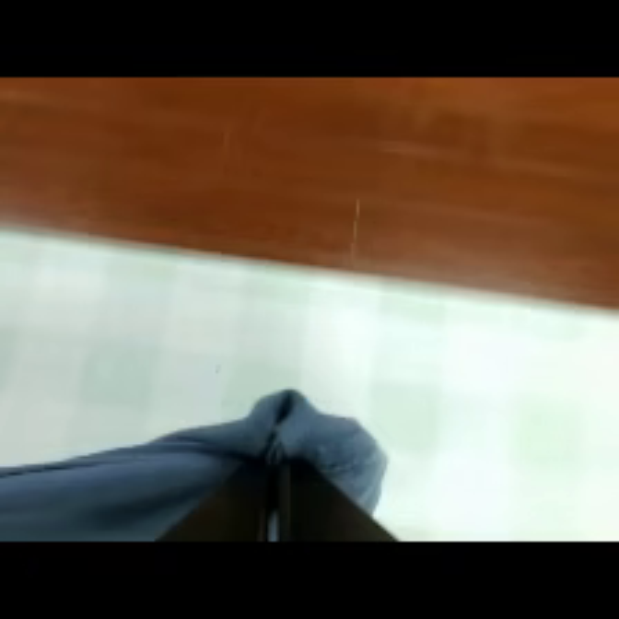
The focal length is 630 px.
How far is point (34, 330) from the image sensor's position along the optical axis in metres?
0.354

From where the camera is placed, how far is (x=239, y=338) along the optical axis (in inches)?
14.08

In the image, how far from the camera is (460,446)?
343mm

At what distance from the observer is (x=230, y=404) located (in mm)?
345

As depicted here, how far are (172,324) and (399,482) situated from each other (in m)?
0.151

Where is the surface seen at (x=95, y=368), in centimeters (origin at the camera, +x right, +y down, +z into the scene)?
(-9.5, 1.3, 34.9)

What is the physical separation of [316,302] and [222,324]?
0.183ft

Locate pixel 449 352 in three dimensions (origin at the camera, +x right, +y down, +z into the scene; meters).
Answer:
(0.102, 0.004, 0.360)

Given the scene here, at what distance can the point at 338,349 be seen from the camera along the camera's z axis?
1.174 feet

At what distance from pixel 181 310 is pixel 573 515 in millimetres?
238

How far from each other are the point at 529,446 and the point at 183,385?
0.625 feet

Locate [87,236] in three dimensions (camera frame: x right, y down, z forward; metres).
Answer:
(-0.107, -0.064, 0.373)

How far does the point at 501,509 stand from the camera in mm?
333

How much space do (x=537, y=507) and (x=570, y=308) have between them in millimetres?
118

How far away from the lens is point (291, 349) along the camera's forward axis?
1.171 feet

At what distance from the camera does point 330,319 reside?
14.32 inches

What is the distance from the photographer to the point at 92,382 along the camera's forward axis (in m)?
0.346

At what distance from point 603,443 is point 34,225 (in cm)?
34.5
